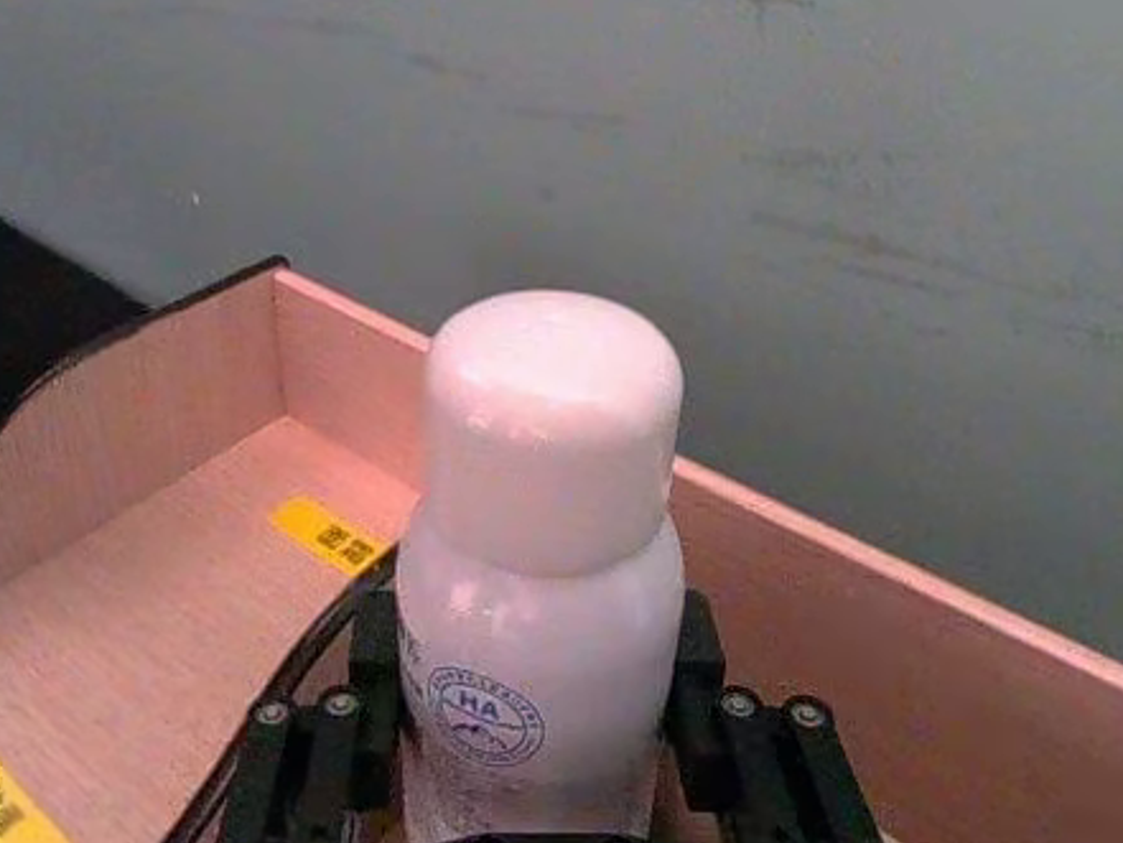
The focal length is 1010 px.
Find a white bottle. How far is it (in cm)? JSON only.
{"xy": [538, 574], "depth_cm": 12.5}
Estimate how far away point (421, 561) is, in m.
0.136
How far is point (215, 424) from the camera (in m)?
0.307
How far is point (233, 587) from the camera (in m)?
0.268
